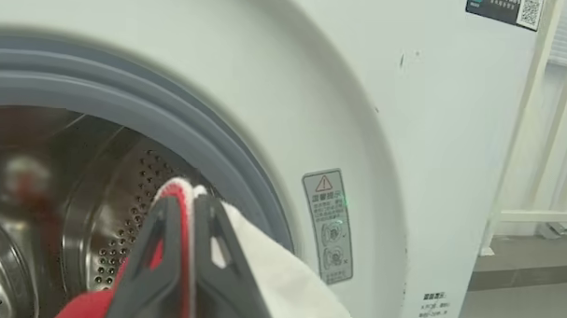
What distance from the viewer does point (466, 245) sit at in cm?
35.1

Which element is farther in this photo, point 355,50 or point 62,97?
point 355,50

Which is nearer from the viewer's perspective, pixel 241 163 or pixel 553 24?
pixel 241 163

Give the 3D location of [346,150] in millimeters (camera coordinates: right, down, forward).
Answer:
(38, -5, 296)

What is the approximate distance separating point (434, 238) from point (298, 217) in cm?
10.0

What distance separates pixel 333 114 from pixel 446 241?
129 mm

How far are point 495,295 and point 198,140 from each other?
1.673 meters

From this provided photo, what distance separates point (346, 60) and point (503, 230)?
71.52 inches

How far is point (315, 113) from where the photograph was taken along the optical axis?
10.98 inches

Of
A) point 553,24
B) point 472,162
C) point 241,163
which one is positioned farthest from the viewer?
point 553,24

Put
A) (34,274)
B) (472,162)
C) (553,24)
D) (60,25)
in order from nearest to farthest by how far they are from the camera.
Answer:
1. (60,25)
2. (472,162)
3. (34,274)
4. (553,24)

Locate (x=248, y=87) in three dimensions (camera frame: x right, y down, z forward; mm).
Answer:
(-19, -39, 253)

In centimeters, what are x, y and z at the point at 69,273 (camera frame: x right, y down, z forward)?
(-29.2, 16.1, 57.9)

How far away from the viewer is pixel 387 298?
0.338m

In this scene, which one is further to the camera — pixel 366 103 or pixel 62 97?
pixel 366 103

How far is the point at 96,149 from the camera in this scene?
554mm

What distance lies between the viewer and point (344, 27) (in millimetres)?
254

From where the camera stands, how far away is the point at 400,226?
1.037ft

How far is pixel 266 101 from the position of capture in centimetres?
26.1

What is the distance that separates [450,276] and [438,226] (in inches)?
1.86

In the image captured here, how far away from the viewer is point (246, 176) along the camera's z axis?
0.265 m

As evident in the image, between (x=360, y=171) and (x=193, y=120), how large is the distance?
0.119 metres

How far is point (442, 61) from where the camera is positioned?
296 millimetres
